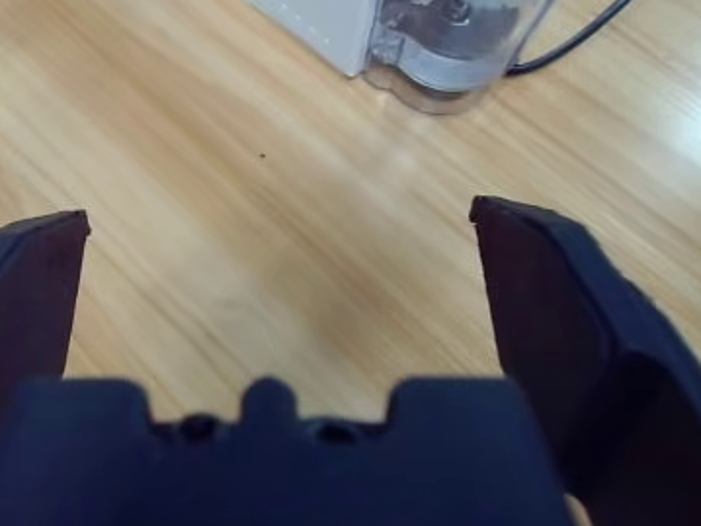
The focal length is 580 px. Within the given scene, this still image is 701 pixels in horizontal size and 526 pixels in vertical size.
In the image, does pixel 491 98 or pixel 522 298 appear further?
pixel 491 98

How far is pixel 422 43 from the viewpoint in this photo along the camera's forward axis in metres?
0.310

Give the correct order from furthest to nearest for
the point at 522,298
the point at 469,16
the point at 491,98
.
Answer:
1. the point at 491,98
2. the point at 469,16
3. the point at 522,298

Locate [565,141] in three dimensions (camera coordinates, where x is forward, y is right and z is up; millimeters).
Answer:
(361, 125, 72)

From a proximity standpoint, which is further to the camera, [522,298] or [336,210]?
[336,210]

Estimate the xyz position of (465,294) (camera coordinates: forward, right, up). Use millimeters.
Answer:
(326, 61, -17)

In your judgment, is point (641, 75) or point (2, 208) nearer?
point (2, 208)

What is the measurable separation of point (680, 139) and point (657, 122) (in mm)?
16

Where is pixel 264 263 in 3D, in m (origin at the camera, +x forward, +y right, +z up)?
(0.318, -0.047, 0.000)

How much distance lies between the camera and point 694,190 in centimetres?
35.9

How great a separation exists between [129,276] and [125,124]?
9.7 centimetres

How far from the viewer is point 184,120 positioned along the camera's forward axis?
13.37 inches

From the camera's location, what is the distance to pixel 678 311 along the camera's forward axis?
336 millimetres

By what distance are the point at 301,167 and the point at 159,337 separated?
0.416ft

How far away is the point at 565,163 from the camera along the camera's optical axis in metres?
0.356

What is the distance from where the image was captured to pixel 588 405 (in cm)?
8.5

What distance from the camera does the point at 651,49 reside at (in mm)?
386

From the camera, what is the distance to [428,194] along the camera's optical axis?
341 mm

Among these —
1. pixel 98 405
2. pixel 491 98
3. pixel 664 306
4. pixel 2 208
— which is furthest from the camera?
pixel 491 98

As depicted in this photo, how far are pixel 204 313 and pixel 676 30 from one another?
0.344 m

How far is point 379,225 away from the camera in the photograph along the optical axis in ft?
1.091

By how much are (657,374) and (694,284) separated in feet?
0.989

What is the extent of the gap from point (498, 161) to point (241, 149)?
151 mm
